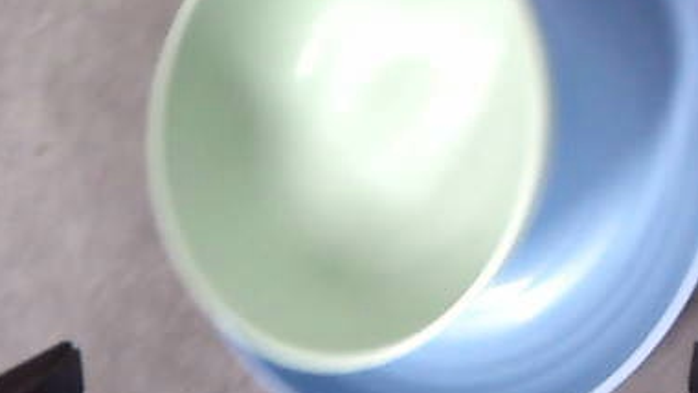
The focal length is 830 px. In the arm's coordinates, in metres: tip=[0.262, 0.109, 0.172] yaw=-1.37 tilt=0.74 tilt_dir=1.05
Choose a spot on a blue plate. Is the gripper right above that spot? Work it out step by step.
Blue plate: pixel (605, 267)
Going straight down, the gripper lands at: (642, 314)
Error right in the image ≈ -0.017 m
Error up in the image ≈ 0.012 m
Image right, in the arm's axes = (cos(yaw), sin(yaw)) = (cos(-1.37), sin(-1.37)) = (0.199, -0.980)
Image up, in the arm's axes = (-sin(yaw), cos(yaw)) = (0.980, 0.199)
Move = error right × image right + error up × image up = -0.017 × (0.199, -0.980) + 0.012 × (0.980, 0.199) = (0.008, 0.019) m
New position = tip + move = (0.262, 0.109) + (0.008, 0.019) = (0.270, 0.128) m
Length of the move = √(0.008² + 0.019²) = 0.021 m
Lined up (within 0.02 m)? 0.021 ≥ 0.02, so no
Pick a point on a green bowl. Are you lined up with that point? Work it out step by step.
Green bowl: pixel (348, 120)
Going straight down, the gripper lands at: (642, 314)
Error right in the image ≈ -0.108 m
Error up in the image ≈ 0.062 m
Image right, in the arm's axes = (cos(yaw), sin(yaw)) = (cos(-1.37), sin(-1.37)) = (0.199, -0.980)
Image up, in the arm's axes = (-sin(yaw), cos(yaw)) = (0.980, 0.199)
Move = error right × image right + error up × image up = -0.108 × (0.199, -0.980) + 0.062 × (0.980, 0.199) = (0.039, 0.118) m
New position = tip + move = (0.262, 0.109) + (0.039, 0.118) = (0.301, 0.227) m
Length of the move = √(0.039² + 0.118²) = 0.124 m
Lined up (within 0.02 m)? 0.124 ≥ 0.02, so no
